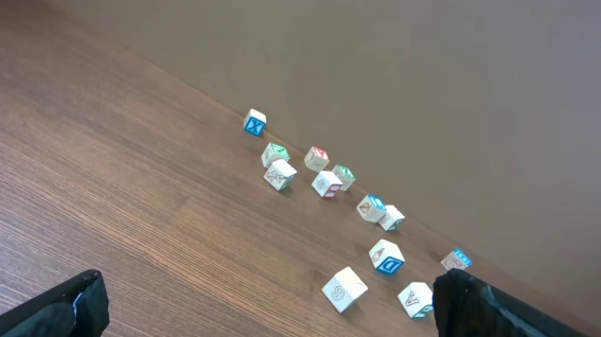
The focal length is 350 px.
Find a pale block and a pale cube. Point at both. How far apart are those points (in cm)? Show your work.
Pale block: at (371, 208), depth ~ 54.8 cm
Pale cube: at (416, 298), depth ~ 41.0 cm
Difference in the image plane ~ 9.3 cm
Depth difference = 54.8 - 41.0 = 13.8 cm
Distance = sqrt(difference in the image plane**2 + depth difference**2) = sqrt(9.3**2 + 13.8**2) = 16.6 cm
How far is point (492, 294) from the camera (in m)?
0.076
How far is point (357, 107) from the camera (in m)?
0.594
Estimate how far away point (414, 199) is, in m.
0.652
